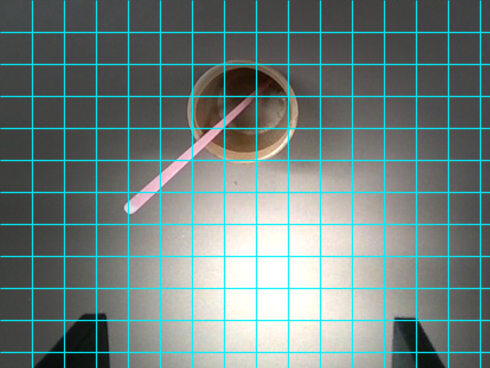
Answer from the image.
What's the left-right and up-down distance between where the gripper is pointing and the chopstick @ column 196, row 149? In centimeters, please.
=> 4.9 to the left, 4.2 up
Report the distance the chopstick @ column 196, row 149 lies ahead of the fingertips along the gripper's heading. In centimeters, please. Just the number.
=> 17.5
